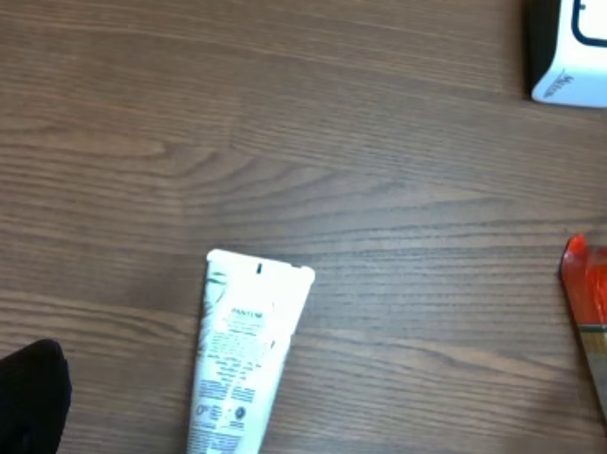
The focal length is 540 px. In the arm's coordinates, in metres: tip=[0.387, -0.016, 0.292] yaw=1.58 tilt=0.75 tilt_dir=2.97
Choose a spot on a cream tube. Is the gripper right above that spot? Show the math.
Cream tube: at (256, 290)
Spot straight below the gripper: (272, 344)
Error right in the picture ~ -0.013 m
Error up in the picture ~ 0.035 m
Picture right, in the arm's axes = (cos(yaw), sin(yaw)) = (cos(1.58), sin(1.58)) = (-0.009, 1.000)
Picture up, in the arm's axes = (-sin(yaw), cos(yaw)) = (-1.000, -0.009)
Move = error right * picture right + error up * picture up = -0.013 * (-0.009, 1.000) + 0.035 * (-1.000, -0.009) = (-0.035, -0.013) m
Target = tip + move = (0.387, -0.016) + (-0.035, -0.013) = (0.352, -0.029) m
Distance to move = sqrt((-0.035)**2 + (-0.013)**2) = 0.037 m
Lined up (within 0.02 m)? 0.037 >= 0.02, so no
